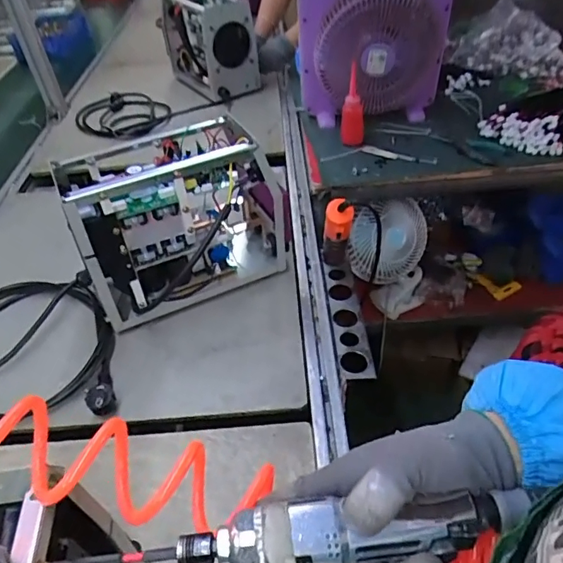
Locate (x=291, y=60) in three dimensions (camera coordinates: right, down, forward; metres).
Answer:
(0.030, -0.679, 1.511)

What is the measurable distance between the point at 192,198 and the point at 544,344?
66.8 cm

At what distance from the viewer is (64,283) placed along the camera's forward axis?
0.85m

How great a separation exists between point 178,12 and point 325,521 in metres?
1.51

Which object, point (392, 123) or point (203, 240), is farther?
point (392, 123)

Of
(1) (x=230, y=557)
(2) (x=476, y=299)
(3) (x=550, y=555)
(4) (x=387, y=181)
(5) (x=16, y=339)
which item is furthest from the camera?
(2) (x=476, y=299)

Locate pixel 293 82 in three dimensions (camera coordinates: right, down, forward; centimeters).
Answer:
(3.7, -59.4, 146.7)

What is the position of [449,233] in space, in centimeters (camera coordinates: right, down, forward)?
(48.5, -13.8, 142.5)

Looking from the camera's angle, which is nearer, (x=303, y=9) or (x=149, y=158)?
(x=149, y=158)

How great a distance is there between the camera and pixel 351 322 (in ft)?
2.58

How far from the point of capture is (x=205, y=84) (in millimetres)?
1453

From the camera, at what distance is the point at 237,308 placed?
775 millimetres

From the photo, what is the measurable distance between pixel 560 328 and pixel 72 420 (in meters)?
0.82

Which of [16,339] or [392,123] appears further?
[392,123]

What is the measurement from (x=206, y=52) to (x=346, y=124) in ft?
1.78

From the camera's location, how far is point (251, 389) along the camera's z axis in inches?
26.23

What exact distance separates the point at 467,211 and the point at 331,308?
0.81 metres

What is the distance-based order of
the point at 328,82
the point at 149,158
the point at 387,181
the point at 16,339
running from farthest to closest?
1. the point at 328,82
2. the point at 387,181
3. the point at 16,339
4. the point at 149,158

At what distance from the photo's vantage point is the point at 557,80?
118.0 cm

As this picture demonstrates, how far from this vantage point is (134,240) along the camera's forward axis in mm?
700

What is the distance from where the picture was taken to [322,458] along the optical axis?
0.59 meters

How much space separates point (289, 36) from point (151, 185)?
3.581 feet

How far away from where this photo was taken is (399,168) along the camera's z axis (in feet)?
3.32
